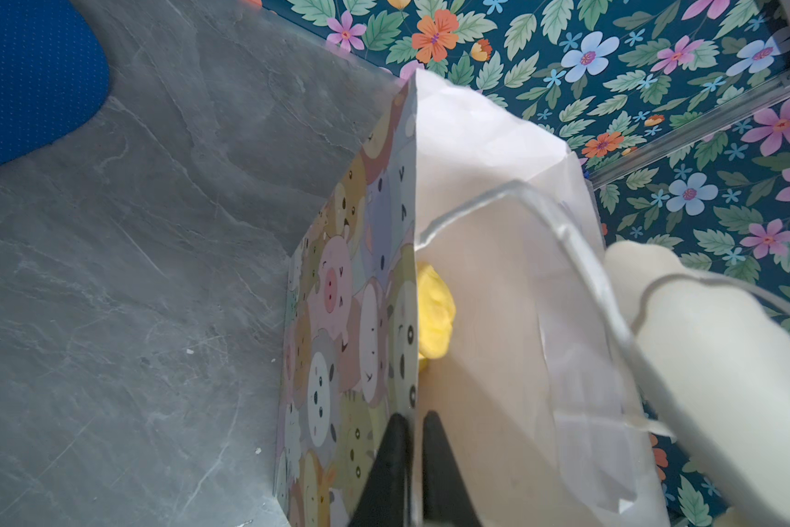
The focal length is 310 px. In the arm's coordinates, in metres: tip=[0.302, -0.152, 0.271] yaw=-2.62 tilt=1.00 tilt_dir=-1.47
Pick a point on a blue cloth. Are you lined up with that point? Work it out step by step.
Blue cloth: pixel (67, 74)
Spot straight below the gripper: (369, 424)
Gap right in the picture ≈ -0.209 m
Gap up in the picture ≈ 0.252 m
Picture right, in the arm's axes = (cos(yaw), sin(yaw)) = (cos(-2.62), sin(-2.62)) = (-0.867, -0.498)
Picture up, in the arm's axes = (-sin(yaw), cos(yaw)) = (0.498, -0.867)
Move = gap right * picture right + gap up * picture up = -0.209 * (-0.867, -0.498) + 0.252 * (0.498, -0.867) = (0.307, -0.114) m
Goal = tip + move = (0.302, -0.152) + (0.307, -0.114) = (0.609, -0.266) m
Distance to move = sqrt(0.307^2 + (-0.114)^2) = 0.327 m
Lined up (within 0.02 m)? 0.327 >= 0.02, so no
